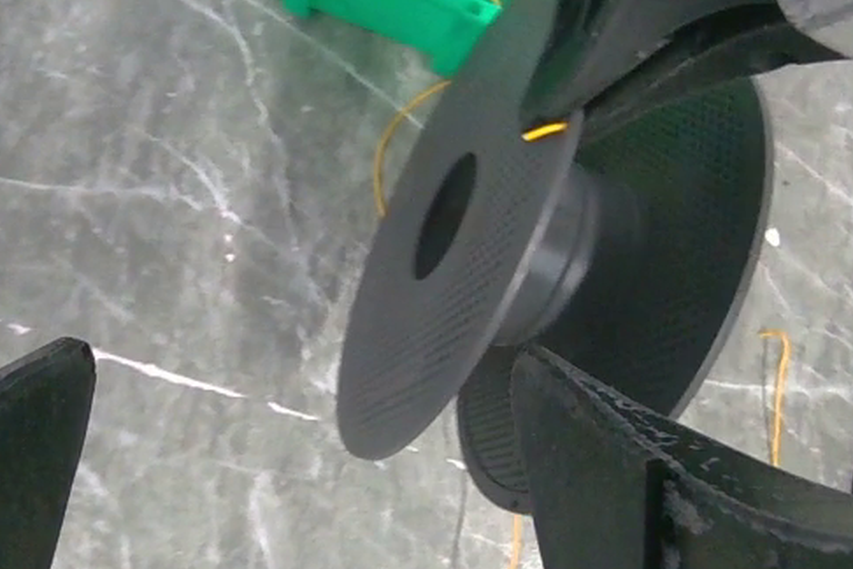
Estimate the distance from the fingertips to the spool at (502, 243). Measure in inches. 3.8
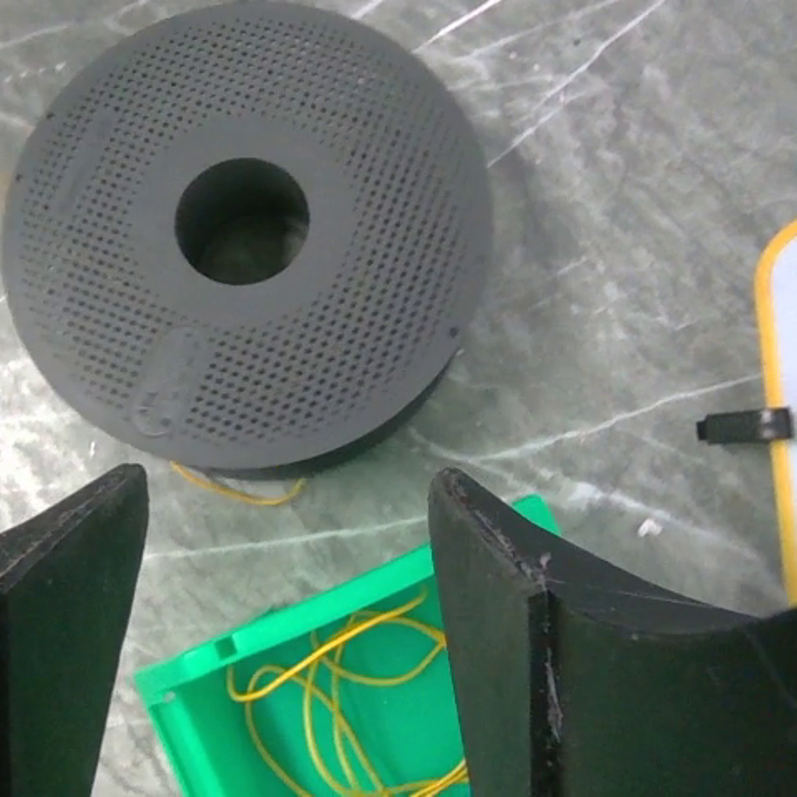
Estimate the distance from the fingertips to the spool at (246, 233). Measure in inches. 9.2
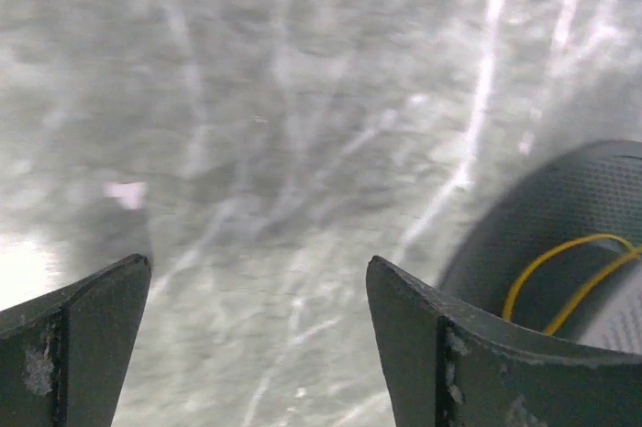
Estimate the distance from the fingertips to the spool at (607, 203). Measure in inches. 8.1
